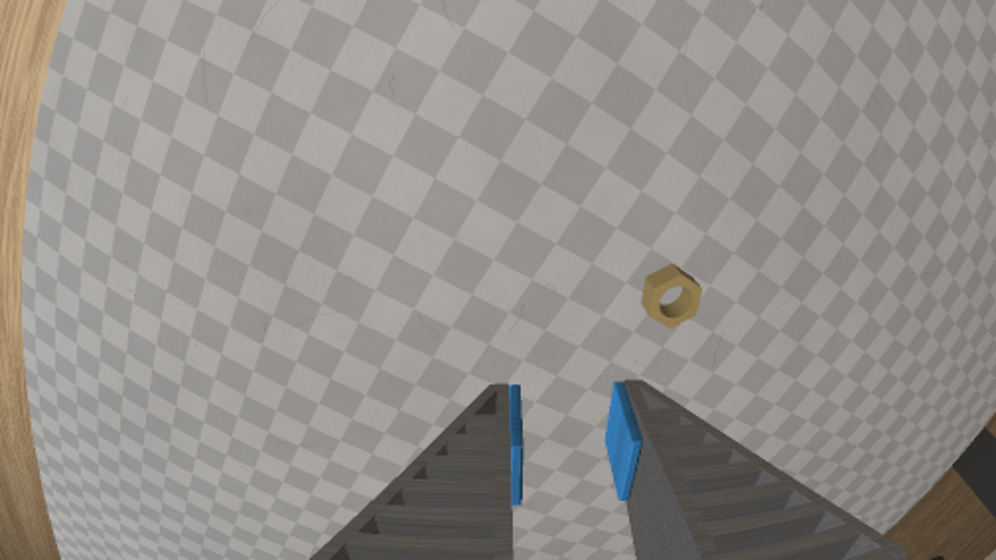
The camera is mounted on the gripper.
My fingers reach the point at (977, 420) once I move 11.4 inches to the right, 4.3 inches down and 2.6 inches forward.
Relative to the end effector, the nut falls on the right.
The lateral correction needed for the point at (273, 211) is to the left.
